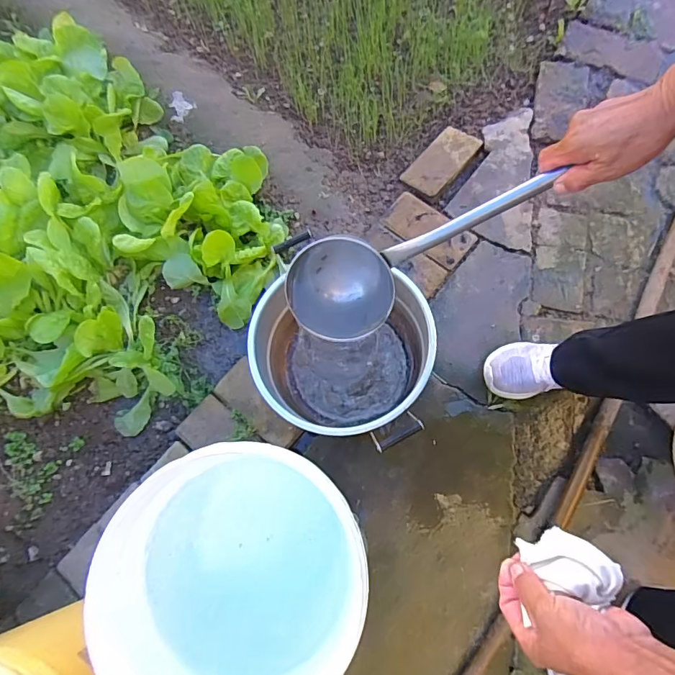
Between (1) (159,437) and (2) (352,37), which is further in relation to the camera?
(2) (352,37)

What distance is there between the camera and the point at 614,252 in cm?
91.4

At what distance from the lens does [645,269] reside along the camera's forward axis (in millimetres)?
907

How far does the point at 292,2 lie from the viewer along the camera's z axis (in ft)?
3.63

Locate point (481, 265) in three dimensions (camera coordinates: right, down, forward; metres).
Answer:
(0.294, -0.147, 0.899)

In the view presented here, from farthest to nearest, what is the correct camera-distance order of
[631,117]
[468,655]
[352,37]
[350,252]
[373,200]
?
[352,37], [373,200], [468,655], [350,252], [631,117]

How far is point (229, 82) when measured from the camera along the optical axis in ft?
3.40

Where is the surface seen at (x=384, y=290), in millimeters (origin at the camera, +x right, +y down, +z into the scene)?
(70, -70, 651)

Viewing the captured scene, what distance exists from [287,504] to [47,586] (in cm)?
47.5

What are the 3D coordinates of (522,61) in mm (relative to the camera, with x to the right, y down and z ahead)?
(443, -662, 1052)

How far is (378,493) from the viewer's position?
2.583ft

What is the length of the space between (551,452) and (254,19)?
1.20 metres

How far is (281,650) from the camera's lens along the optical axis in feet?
1.77

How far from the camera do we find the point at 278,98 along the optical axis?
103.9 centimetres

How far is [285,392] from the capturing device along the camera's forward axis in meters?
0.84

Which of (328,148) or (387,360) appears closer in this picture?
(387,360)

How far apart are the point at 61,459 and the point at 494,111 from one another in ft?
3.84

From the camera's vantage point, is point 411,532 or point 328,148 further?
point 328,148

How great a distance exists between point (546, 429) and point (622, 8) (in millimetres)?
1017

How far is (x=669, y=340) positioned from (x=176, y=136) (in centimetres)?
100.3

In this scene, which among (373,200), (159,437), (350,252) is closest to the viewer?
(350,252)

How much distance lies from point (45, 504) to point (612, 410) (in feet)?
3.45

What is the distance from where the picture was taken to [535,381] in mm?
785
